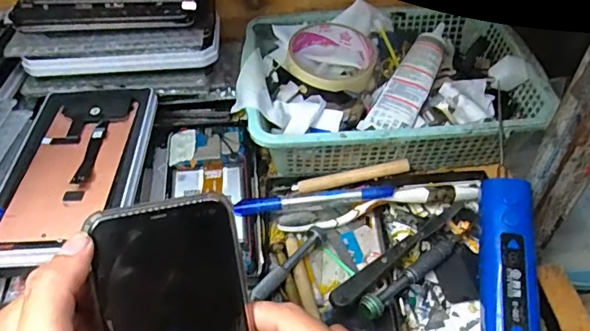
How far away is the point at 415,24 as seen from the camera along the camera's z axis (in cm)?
51.6

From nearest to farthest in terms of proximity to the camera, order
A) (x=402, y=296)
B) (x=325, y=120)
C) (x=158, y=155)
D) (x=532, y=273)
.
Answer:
(x=532, y=273)
(x=402, y=296)
(x=325, y=120)
(x=158, y=155)

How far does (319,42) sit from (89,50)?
218 millimetres

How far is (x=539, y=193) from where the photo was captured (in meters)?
0.35

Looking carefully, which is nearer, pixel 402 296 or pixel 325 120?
pixel 402 296

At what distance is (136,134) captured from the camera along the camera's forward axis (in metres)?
0.41

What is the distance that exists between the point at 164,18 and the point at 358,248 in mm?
262

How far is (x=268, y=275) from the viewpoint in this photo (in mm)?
365

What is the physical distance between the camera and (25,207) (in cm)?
35.9

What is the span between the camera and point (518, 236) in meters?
0.34

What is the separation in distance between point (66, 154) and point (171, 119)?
0.12 metres

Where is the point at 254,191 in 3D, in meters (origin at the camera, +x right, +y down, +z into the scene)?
(-0.035, 0.022, 0.421)

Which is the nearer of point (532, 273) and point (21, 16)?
point (532, 273)

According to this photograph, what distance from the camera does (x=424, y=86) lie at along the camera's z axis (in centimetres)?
43.5

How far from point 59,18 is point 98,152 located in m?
0.13

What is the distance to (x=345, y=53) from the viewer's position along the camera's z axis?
0.48 m

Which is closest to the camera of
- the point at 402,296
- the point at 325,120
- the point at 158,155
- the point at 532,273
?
the point at 532,273

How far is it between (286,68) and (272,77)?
2.1 cm

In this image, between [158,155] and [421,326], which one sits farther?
[158,155]

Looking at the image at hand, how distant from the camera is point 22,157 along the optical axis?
1.291ft

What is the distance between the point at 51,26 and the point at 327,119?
25.7cm

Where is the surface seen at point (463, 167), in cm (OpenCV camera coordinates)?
(15.8, 0.2, 45.3)

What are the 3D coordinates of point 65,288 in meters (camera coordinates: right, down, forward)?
(-0.104, 0.055, 0.218)
